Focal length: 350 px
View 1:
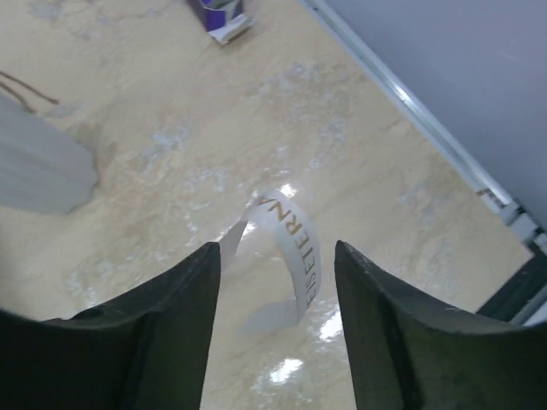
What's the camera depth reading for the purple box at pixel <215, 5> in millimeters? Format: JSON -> {"result_mm": 362}
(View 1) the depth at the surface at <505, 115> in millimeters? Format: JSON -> {"result_mm": 343}
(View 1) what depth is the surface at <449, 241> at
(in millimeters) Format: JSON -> {"result_mm": 357}
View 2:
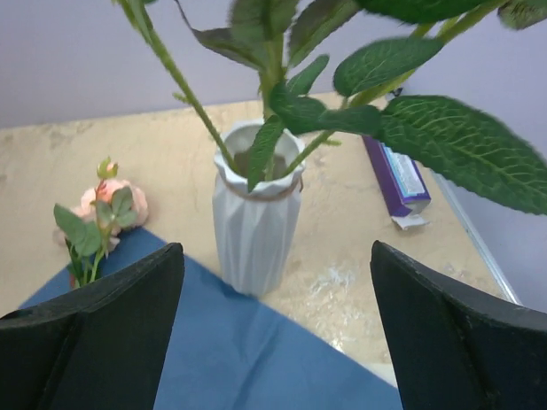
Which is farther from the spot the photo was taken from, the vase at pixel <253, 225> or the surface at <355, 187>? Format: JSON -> {"result": "surface at <355, 187>"}
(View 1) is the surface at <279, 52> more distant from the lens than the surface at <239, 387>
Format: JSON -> {"result": true}
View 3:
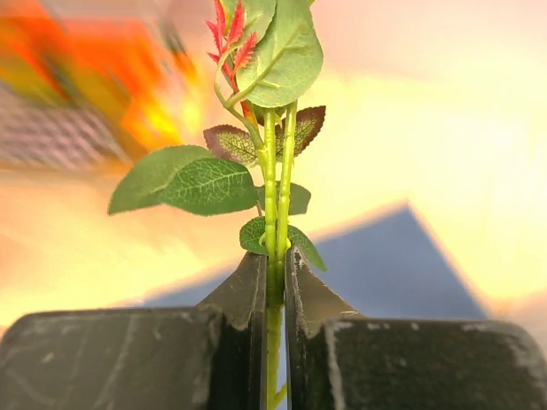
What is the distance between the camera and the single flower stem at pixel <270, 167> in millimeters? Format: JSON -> {"result_mm": 130}
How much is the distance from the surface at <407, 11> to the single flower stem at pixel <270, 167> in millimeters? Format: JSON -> {"result_mm": 416}
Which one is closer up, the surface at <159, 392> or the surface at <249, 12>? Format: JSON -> {"result": "surface at <159, 392>"}
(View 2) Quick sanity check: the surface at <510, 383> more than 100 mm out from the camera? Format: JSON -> {"result": false}
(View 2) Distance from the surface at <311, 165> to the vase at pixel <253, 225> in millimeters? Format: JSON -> {"result_mm": 302}
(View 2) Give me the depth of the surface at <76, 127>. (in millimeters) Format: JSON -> {"result_mm": 578}
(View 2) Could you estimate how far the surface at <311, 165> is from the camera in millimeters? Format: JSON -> {"result_mm": 571}
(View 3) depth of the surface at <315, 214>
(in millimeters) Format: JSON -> {"result_mm": 436}
